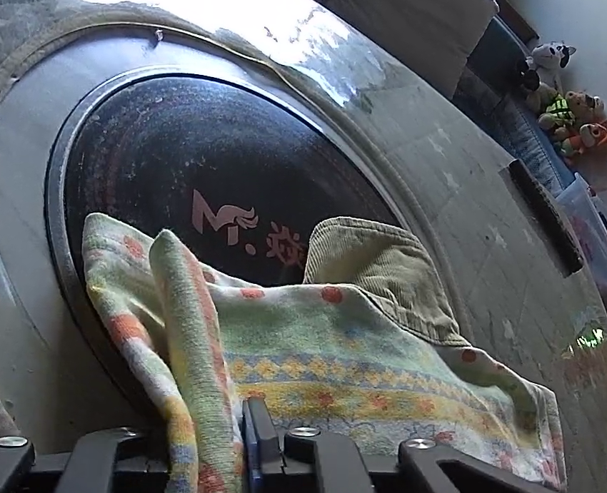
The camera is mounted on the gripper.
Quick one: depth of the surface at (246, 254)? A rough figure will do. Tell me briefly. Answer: Roughly 233 millimeters from the viewpoint.
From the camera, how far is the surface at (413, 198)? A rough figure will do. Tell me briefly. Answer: It's 377 millimeters away.
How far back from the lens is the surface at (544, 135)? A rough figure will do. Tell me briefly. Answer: I'd estimate 1958 millimeters.
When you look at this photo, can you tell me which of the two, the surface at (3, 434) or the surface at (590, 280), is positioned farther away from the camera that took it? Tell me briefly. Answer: The surface at (590, 280) is further away.
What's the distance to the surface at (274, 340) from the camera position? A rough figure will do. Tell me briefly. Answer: Close to 188 millimeters.
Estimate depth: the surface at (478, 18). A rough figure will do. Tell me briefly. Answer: Around 1805 millimeters.
